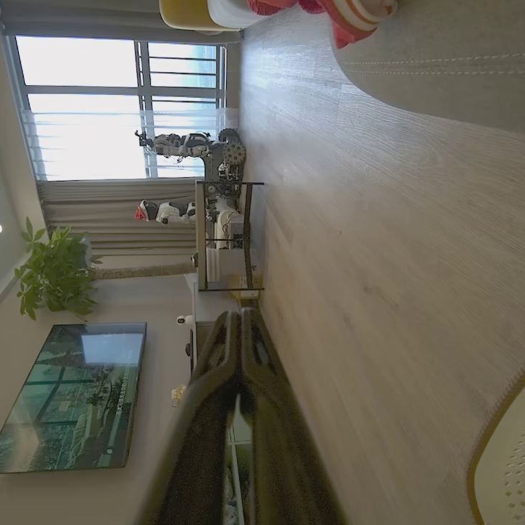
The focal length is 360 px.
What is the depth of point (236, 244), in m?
2.88
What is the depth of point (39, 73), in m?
3.53
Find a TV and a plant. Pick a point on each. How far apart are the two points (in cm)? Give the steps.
TV: at (67, 429), depth ≈ 236.0 cm
Plant: at (54, 274), depth ≈ 350.3 cm
Offset in the image plane ≈ 117.6 cm
Depth offset = 350.3 − 236.0 = 114.3 cm
Total distance = √(offset in the image plane² + depth offset²) = √(117.6² + 114.3²) = 164.0 cm
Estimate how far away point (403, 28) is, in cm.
29.0
